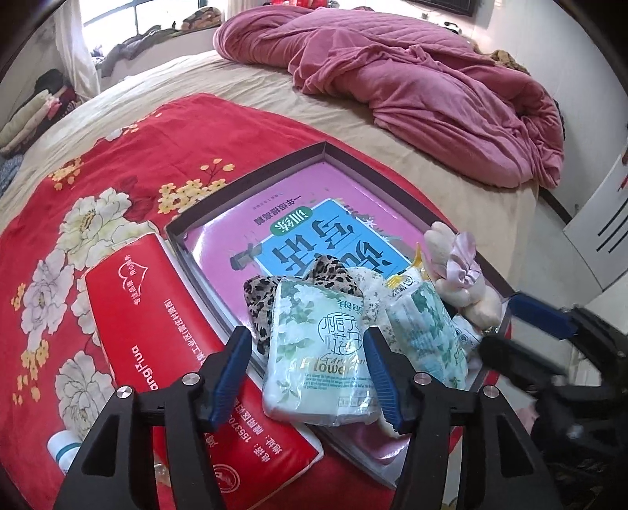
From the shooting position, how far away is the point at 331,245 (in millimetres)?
240

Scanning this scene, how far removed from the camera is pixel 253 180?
257 millimetres

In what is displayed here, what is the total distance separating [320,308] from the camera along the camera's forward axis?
5.12 inches

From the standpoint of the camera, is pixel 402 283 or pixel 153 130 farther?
pixel 153 130

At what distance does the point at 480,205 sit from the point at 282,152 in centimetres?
32.1

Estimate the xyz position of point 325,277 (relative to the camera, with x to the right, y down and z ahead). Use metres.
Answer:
(0.011, 0.007, 0.175)

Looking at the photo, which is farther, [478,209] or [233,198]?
[478,209]

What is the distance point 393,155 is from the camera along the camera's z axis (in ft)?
1.118

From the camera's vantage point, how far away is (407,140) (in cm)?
36.0

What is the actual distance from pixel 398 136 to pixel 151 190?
1.366 feet

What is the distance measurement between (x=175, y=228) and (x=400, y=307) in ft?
0.700

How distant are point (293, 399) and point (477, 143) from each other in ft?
1.454

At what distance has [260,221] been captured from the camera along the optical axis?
0.816ft

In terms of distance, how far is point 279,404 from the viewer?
0.311 ft

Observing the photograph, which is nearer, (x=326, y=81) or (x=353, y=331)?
(x=353, y=331)

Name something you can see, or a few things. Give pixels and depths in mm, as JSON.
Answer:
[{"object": "red tissue pack", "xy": [164, 333], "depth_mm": 110}, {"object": "crumpled pink quilt", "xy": [432, 90], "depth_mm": 290}, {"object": "red floral cloth", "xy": [117, 176], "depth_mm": 292}, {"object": "shallow box", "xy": [329, 151], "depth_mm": 292}, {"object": "leopard-print cloth", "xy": [260, 297], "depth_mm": 171}, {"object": "bed", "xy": [274, 90], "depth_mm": 495}]

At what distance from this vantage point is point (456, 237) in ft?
0.562

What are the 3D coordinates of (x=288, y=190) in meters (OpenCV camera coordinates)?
(-0.025, -0.091, 0.273)
